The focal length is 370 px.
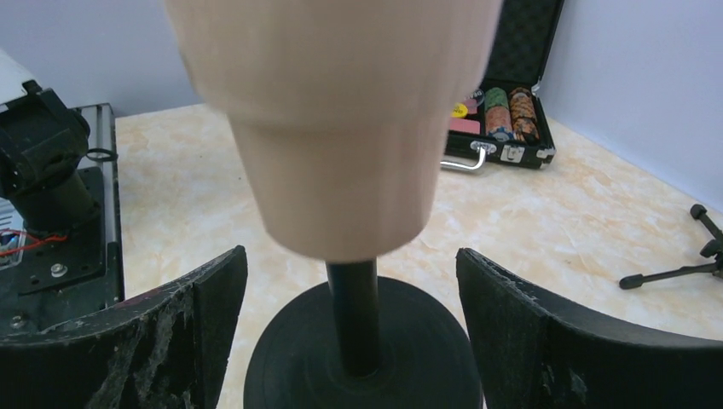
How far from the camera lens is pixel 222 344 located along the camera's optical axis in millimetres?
121

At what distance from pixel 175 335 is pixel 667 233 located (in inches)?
22.14

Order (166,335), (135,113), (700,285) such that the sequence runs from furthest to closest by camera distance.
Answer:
(135,113), (700,285), (166,335)

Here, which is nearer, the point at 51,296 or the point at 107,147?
the point at 51,296

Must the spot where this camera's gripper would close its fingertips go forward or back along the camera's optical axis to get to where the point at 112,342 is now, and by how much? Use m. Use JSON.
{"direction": "back", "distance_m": 0.082}

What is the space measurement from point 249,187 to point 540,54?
0.557 m

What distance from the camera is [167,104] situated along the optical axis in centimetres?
68.0

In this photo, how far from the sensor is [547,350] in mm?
79

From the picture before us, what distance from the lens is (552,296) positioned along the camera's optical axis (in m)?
0.098

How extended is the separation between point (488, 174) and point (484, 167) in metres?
0.016

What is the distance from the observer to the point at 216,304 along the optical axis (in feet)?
0.378

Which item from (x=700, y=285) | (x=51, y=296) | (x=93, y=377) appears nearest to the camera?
(x=93, y=377)

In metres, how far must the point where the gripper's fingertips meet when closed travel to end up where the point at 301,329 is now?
0.052

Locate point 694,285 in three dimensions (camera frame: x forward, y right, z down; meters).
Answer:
(0.394, 0.360, 0.085)

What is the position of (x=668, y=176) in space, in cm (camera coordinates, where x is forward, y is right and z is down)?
(56.0, 47.2, -4.6)

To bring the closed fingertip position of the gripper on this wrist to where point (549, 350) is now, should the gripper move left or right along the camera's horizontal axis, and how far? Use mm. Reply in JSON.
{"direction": "right", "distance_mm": 44}

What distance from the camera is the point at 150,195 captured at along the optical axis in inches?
18.29

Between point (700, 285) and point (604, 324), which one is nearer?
point (604, 324)

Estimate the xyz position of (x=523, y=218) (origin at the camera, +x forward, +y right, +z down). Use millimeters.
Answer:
(465, 204, 15)

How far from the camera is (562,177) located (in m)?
0.535

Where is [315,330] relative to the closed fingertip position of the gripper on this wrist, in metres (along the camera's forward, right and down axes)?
(0.024, -0.018, 0.037)

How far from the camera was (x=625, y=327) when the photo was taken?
0.076 metres

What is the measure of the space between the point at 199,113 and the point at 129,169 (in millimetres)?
171

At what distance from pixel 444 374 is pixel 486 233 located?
309 mm

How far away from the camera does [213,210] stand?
45.0cm

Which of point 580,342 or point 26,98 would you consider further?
point 26,98

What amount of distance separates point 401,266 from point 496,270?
0.283 meters
